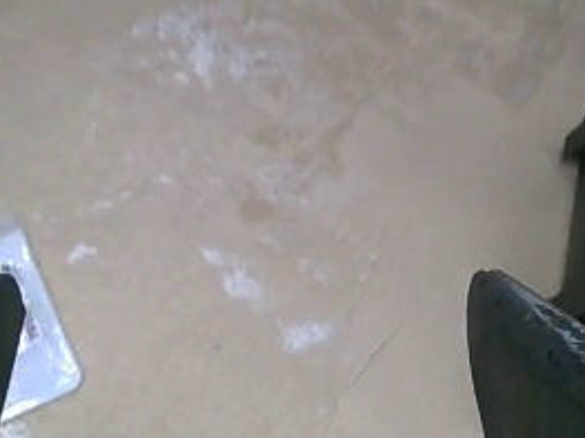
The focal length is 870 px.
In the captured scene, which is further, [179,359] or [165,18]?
[165,18]

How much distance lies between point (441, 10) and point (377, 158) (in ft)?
0.314

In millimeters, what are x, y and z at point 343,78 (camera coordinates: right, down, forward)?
(26, -71, 437)

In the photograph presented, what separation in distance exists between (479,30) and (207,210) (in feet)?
0.585

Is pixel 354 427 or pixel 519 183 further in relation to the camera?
pixel 519 183

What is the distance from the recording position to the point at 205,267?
15.70 inches

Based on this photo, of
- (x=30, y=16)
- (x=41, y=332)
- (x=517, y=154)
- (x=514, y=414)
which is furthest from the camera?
(x=517, y=154)

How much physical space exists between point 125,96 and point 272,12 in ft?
0.291

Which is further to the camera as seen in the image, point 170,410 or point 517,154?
point 517,154

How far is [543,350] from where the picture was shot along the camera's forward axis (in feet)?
0.361

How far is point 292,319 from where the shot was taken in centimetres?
39.9

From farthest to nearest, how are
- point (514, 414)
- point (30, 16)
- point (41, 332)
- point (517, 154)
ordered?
point (517, 154), point (30, 16), point (41, 332), point (514, 414)

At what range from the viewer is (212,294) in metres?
0.396

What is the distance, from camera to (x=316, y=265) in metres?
0.408

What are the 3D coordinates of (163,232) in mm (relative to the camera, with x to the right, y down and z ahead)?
(-59, 6, 399)

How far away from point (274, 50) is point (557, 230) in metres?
0.168

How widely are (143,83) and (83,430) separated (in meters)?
0.162

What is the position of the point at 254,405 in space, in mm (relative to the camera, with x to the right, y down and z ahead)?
(-17, 81, 386)

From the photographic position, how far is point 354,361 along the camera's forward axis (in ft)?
1.311

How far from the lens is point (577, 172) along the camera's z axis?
44.6 centimetres

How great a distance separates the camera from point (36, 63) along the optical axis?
410mm

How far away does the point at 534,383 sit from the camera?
0.113 meters

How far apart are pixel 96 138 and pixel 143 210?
0.041m
